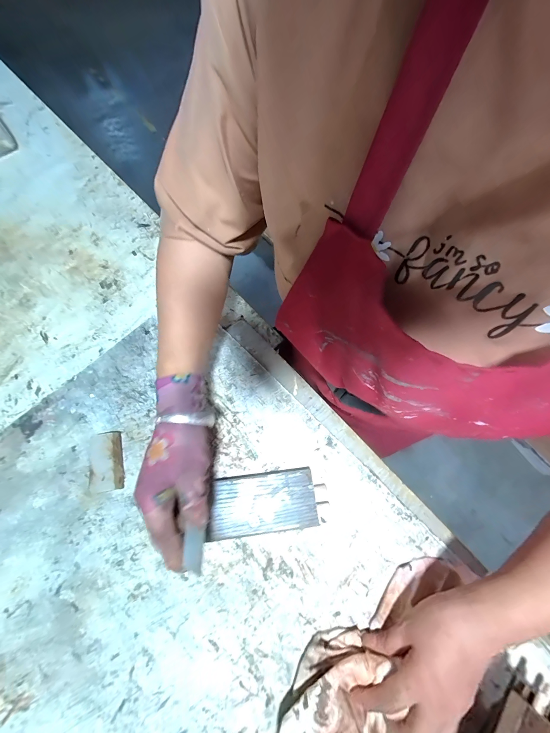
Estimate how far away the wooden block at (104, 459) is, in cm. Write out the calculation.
Edge pixels: (107, 432), (106, 492)
Real size ≈ 7.5 cm
Size in pixels = √((107 - 106)² + (492 - 432)²) = 60 px
Focal length ≈ 270 px
Distance = focal length × real size / size in pixels = 270 × 7.5 / 60 = 33.8 cm
